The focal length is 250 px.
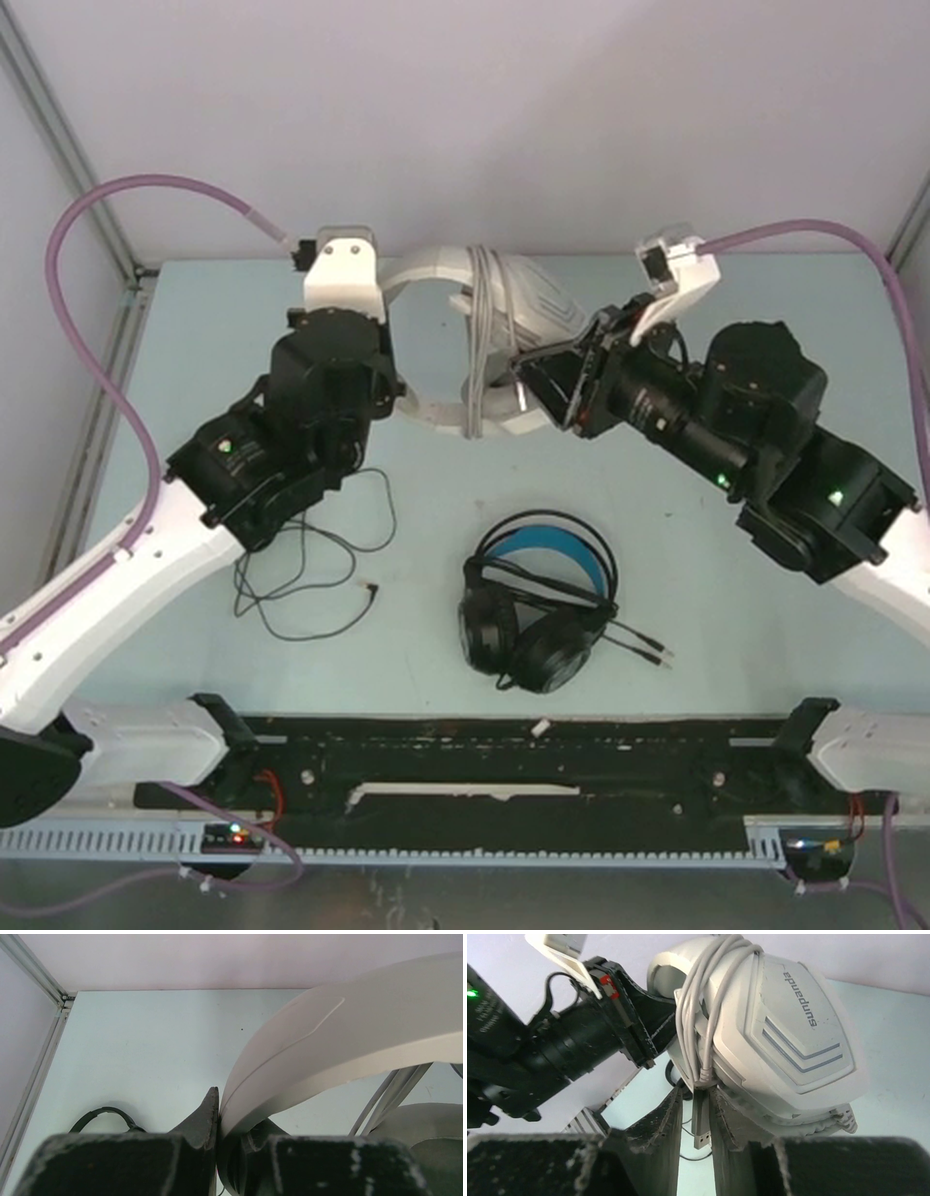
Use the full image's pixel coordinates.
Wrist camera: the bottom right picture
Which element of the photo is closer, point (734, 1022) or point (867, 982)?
point (734, 1022)

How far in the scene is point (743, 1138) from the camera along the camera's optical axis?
0.245 ft

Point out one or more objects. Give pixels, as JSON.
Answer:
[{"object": "cord", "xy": [703, 999]}]

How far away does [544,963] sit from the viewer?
57.1 centimetres

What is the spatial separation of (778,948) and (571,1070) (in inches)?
28.19

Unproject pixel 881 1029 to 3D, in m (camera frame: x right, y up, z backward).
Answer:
(0.405, 0.079, -0.544)

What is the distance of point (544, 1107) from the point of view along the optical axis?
719mm

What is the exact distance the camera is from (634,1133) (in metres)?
0.081

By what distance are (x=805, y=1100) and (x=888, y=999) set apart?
61.4 centimetres

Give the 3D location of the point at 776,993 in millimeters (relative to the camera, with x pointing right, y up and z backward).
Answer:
(44, 40, -140)

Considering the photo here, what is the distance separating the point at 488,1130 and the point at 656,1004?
689 millimetres

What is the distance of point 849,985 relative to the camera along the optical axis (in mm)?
645

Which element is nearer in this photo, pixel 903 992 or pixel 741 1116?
pixel 741 1116

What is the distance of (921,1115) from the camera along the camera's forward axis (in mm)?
431

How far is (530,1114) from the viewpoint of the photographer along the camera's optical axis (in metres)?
0.211

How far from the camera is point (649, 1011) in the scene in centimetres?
23.9

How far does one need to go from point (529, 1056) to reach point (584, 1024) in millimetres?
48

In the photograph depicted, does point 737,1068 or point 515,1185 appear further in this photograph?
point 737,1068
